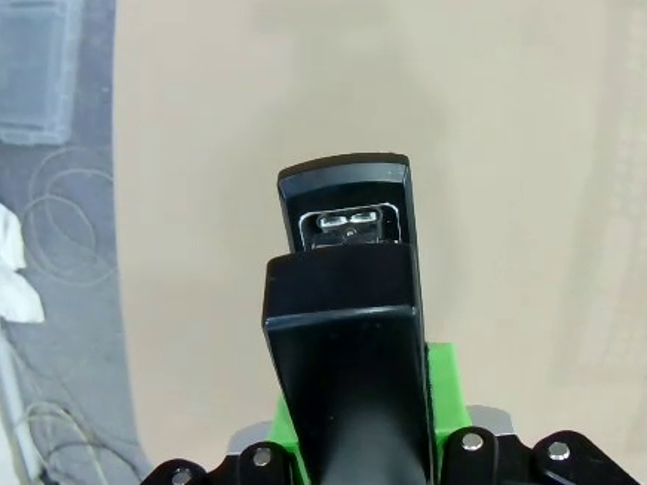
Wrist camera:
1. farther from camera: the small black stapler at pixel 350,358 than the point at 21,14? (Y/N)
N
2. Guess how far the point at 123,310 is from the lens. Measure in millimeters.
379 millimeters
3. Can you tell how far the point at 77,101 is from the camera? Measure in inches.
49.6 inches
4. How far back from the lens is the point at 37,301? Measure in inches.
56.1 inches
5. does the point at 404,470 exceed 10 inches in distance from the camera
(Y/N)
N
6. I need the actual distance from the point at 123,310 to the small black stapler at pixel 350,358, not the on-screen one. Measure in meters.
0.324 meters
